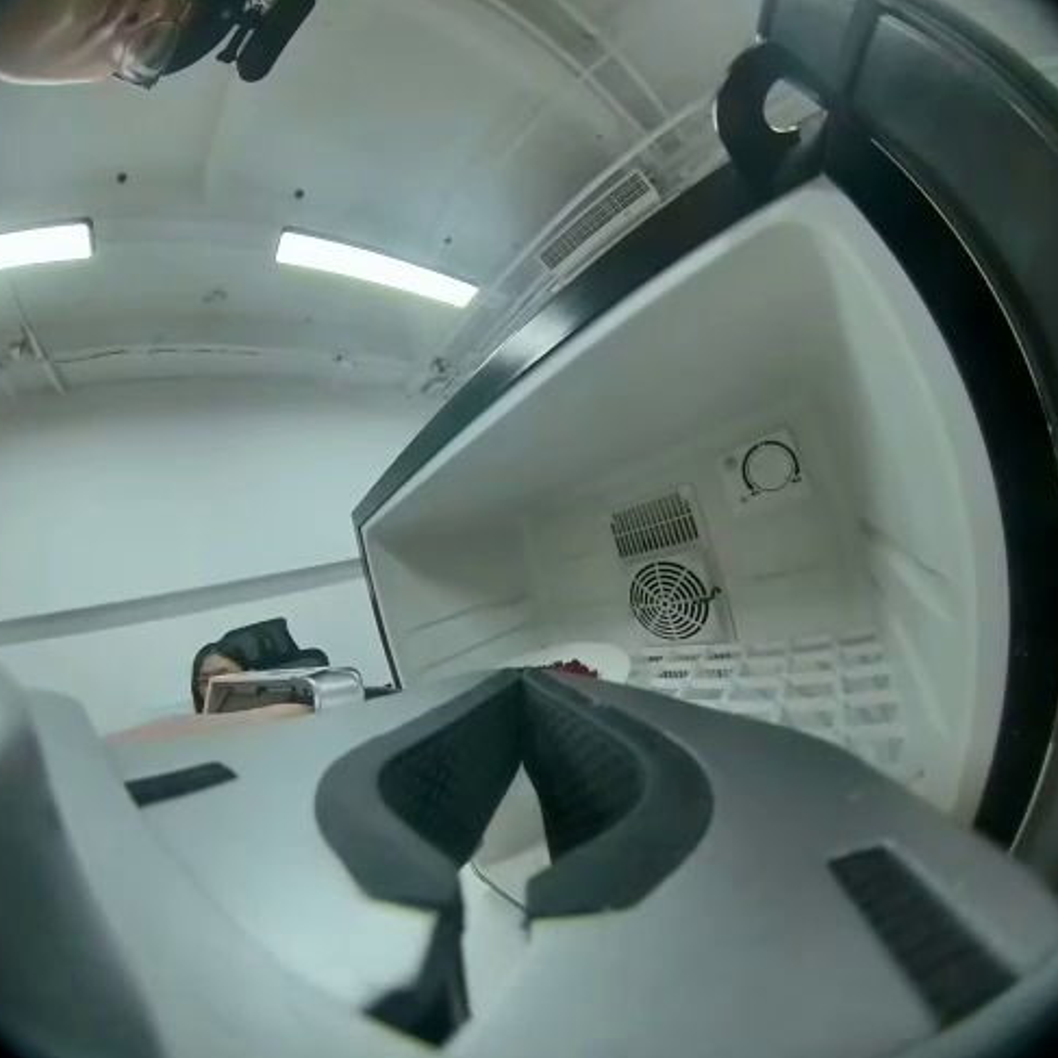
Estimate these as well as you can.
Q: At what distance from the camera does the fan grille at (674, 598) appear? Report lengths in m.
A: 0.277 metres.
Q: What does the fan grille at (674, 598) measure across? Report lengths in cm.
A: 7.8 centimetres.
